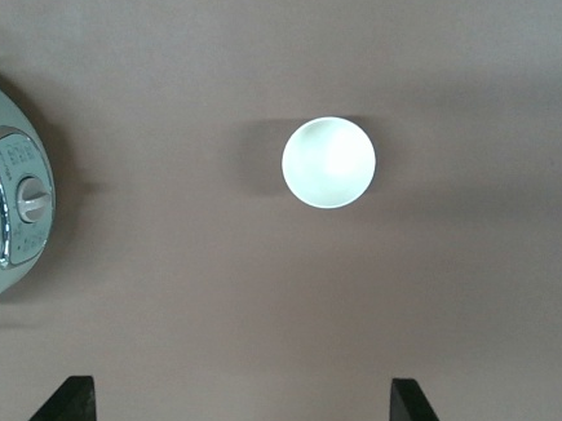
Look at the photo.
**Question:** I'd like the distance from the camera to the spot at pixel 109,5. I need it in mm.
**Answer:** 464 millimeters or so.

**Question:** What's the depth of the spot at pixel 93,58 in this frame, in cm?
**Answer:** Roughly 47.7 centimeters.

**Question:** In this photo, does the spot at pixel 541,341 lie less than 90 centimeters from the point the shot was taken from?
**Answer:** yes

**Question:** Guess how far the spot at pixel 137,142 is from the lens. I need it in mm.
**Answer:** It's about 500 millimeters away.

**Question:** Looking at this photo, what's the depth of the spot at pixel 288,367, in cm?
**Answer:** 56.8 centimeters or so.

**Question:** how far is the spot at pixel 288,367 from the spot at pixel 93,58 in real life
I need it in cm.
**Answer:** approx 38.6 centimeters

